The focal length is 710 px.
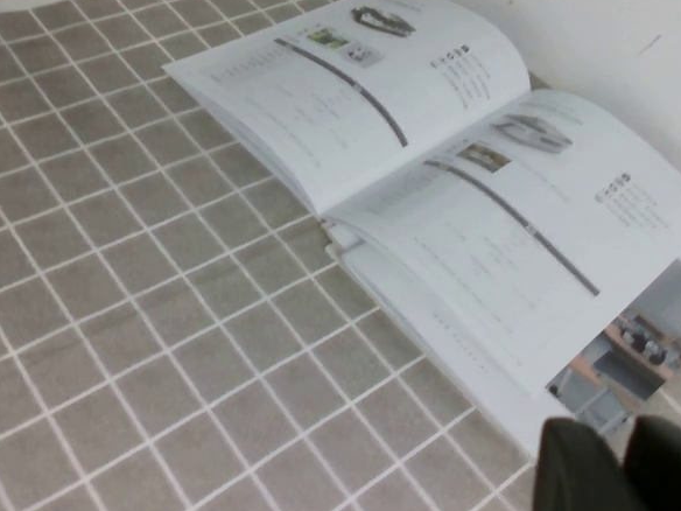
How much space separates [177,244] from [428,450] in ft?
0.75

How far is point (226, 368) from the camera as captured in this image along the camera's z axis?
456 mm

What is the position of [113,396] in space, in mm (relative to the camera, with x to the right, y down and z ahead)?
(-140, 87, 436)

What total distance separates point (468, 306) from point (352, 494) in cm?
15.5

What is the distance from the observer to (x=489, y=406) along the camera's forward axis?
462 millimetres

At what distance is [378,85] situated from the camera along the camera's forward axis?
1.953ft

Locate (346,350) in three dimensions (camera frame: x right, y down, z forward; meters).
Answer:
(0.004, 0.064, 0.474)

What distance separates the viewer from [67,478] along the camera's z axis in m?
0.40

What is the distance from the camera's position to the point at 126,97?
594mm

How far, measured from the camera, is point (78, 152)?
21.75 inches

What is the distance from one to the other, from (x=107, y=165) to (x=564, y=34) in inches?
16.60

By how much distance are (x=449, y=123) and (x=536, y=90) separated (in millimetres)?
110

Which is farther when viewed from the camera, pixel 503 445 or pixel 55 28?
pixel 55 28

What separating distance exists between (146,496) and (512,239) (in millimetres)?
314

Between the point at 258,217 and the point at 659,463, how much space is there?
446 mm

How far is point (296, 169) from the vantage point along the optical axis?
543 mm

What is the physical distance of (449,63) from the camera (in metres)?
0.61

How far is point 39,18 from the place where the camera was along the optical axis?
0.64m

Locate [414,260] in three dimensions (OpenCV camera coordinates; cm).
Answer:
(5.3, 0.4, 50.9)
